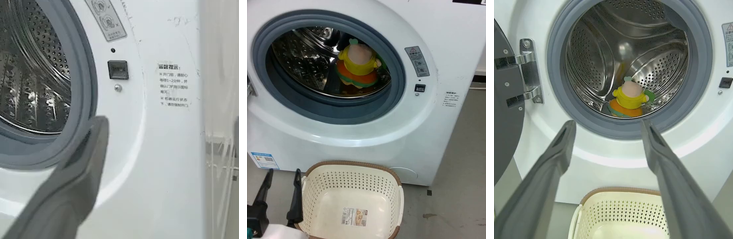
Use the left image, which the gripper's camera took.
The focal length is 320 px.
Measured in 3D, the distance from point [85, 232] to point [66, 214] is 0.44 meters.
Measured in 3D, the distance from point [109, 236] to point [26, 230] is 0.43 meters.
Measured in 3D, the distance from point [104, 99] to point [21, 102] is 0.24 meters.
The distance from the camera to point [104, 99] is 0.38 meters.
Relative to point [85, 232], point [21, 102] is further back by 0.09 meters.
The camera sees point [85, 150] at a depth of 0.10 meters.
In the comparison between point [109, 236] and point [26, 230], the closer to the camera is point [26, 230].
